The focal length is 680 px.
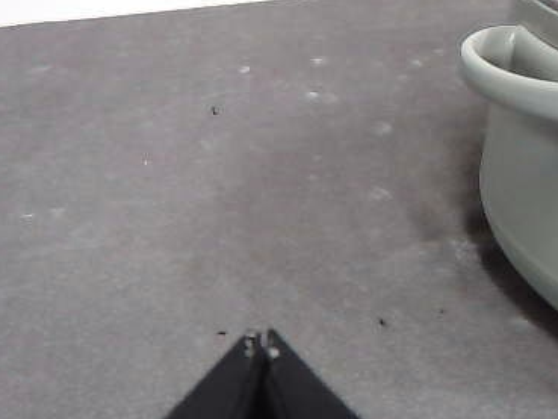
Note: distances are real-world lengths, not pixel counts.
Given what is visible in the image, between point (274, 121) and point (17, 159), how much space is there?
0.18 m

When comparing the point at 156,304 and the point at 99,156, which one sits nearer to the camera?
the point at 156,304

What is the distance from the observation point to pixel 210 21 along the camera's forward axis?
2.318ft

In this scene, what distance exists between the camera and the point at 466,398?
0.27m

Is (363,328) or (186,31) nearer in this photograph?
(363,328)

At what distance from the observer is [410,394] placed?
27.0cm

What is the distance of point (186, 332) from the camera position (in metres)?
0.31

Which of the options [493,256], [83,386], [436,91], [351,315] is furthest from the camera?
[436,91]

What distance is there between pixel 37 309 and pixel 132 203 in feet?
0.33

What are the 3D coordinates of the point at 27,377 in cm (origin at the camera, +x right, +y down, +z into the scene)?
(-10.7, 7.2, 29.0)

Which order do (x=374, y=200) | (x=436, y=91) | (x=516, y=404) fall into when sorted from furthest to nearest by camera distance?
1. (x=436, y=91)
2. (x=374, y=200)
3. (x=516, y=404)

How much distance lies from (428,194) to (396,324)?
0.11 m

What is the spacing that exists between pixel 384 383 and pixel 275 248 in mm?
106

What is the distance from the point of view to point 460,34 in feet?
2.02

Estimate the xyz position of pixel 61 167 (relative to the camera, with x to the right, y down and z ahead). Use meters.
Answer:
(-0.144, -0.028, 0.451)

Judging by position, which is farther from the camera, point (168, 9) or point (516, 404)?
point (168, 9)

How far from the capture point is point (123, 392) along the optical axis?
0.916ft

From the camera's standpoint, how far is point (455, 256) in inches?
13.46

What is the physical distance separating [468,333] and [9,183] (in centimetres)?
29.8

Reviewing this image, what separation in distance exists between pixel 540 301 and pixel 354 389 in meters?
0.10

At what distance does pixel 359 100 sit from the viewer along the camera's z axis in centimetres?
51.0

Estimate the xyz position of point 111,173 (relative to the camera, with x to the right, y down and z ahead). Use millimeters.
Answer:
(-108, -23, 440)

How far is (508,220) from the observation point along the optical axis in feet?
0.95
